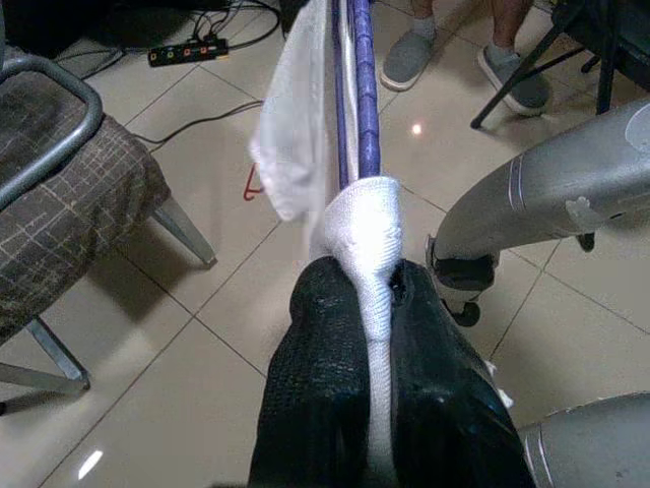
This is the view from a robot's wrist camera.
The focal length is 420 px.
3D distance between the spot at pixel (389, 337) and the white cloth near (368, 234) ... 0.7 in
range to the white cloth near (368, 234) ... 2.8 in
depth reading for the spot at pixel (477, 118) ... 42.2 in
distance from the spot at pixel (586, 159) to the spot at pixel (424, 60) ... 37.8 in
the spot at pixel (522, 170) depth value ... 15.8 in
